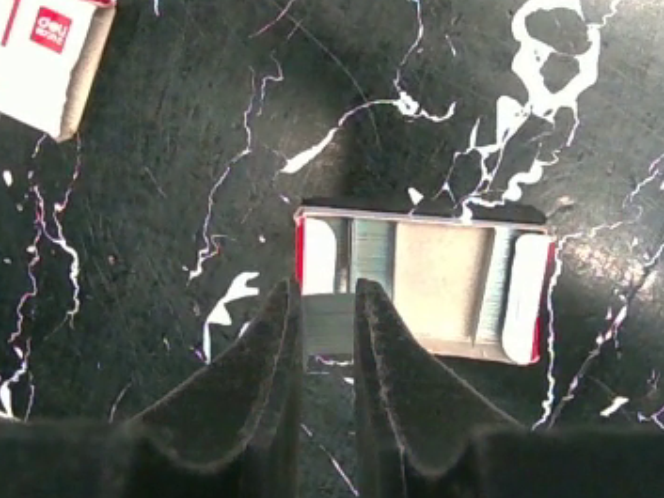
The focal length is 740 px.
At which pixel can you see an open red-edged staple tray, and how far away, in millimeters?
[459, 311], 213 millimeters

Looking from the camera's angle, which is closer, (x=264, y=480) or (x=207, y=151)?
(x=264, y=480)

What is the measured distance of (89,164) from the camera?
215 millimetres

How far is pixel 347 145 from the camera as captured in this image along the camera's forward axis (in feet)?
0.666

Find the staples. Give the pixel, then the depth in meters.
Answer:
(328, 326), 0.160 meters

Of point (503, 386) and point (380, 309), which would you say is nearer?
point (380, 309)

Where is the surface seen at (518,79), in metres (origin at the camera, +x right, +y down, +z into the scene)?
(0.049, -0.045, 0.191)

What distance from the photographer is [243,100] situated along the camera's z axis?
0.664 ft

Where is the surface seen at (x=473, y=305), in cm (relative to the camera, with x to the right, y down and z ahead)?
(4.0, 1.6, 21.3)

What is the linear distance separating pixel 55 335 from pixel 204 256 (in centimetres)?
5.8

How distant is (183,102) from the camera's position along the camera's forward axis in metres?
0.205

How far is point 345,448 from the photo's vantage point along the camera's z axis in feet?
0.779

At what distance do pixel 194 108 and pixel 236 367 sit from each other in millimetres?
121

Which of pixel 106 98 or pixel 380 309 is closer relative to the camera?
pixel 380 309

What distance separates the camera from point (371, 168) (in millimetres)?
205

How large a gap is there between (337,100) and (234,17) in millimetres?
35

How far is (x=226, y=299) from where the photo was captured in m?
0.224

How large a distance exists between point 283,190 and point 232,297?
0.038m

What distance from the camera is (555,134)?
19.5 centimetres
